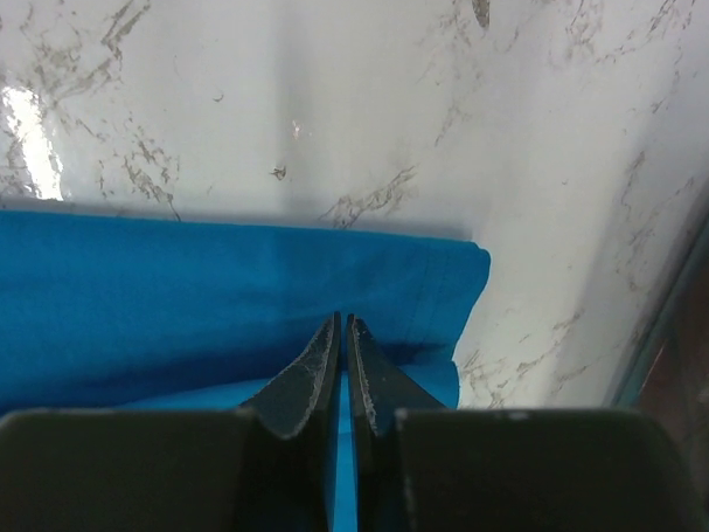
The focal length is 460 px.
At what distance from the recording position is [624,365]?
231mm

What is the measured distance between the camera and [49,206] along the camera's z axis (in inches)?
5.19

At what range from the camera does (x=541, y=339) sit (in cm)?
20.8

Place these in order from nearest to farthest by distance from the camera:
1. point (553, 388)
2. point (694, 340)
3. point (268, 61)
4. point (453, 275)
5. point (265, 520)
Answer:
1. point (265, 520)
2. point (268, 61)
3. point (453, 275)
4. point (694, 340)
5. point (553, 388)

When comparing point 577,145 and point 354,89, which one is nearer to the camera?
point 354,89

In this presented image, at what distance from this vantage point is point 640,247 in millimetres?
199

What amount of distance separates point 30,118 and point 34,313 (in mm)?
55

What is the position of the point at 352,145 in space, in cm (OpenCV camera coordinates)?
(-0.1, -3.9, 14.7)

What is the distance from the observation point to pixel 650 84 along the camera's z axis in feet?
0.55

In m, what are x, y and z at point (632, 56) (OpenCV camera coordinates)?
(0.098, -0.074, 0.160)

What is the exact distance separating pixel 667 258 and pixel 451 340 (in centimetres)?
11.5

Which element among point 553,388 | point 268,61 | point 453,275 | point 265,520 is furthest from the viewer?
point 553,388

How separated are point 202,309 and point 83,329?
3.5 cm

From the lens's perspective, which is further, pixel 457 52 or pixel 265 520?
pixel 457 52

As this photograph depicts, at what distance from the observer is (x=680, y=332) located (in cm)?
19.8

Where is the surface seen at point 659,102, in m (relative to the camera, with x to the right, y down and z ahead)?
(0.115, -0.061, 0.171)

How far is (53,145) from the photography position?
0.12m

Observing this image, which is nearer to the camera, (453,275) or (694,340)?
(453,275)

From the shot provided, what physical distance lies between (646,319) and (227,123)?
21.0cm

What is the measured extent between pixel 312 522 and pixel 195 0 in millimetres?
126

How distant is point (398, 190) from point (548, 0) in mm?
76

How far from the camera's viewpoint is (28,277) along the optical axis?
12.7 cm

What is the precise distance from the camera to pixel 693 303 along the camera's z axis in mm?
192
